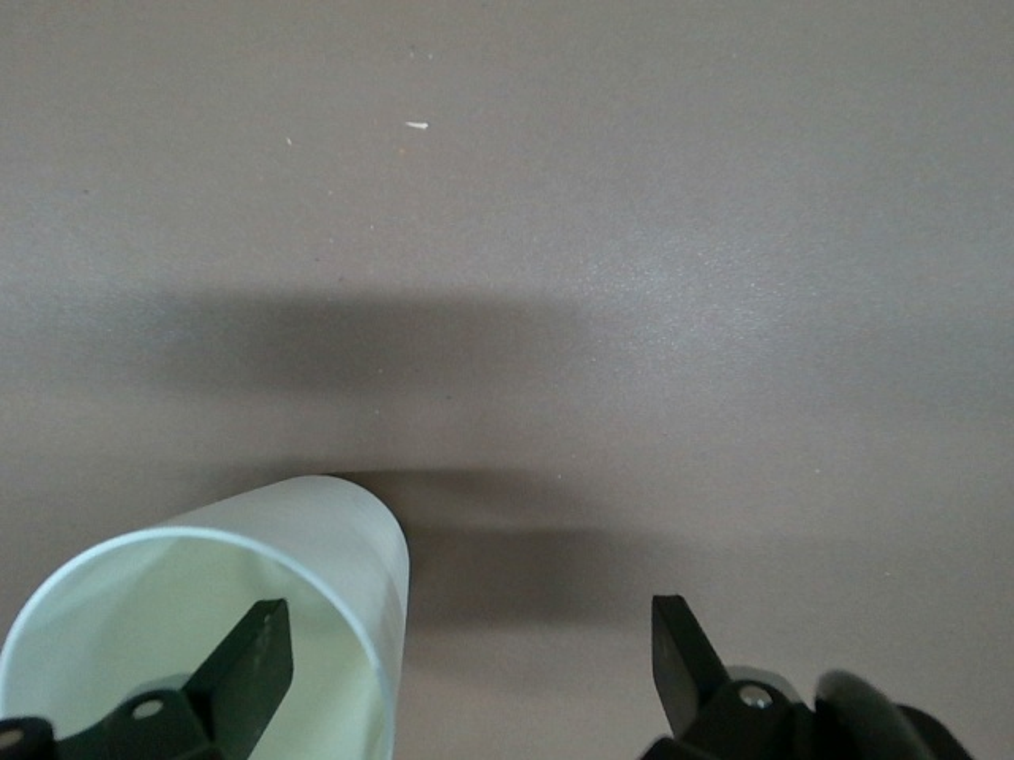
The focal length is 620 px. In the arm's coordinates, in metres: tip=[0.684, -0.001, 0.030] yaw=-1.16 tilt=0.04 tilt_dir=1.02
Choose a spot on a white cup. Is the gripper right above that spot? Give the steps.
White cup: at (124, 621)
Spot straight below the gripper: (478, 561)
Offset right in the picture ≈ -0.082 m
Offset up in the picture ≈ 0.005 m, ignoring height (the point only appears below the landing spot because of the viewpoint)
Picture right, in the arm's axes = (cos(yaw), sin(yaw)) = (cos(-1.16), sin(-1.16)) = (0.399, -0.917)
Picture up, in the arm's axes = (-sin(yaw), cos(yaw)) = (0.917, 0.399)
Move = offset right × picture right + offset up × picture up = -0.082 × (0.399, -0.917) + 0.005 × (0.917, 0.399) = (-0.028, 0.077) m
New position = tip + move = (0.684, -0.001) + (-0.028, 0.077) = (0.656, 0.076) m
Distance to move = √((-0.028)² + 0.077²) = 0.082 m
Lined up (within 0.02 m)? 0.082 ≥ 0.02, so no
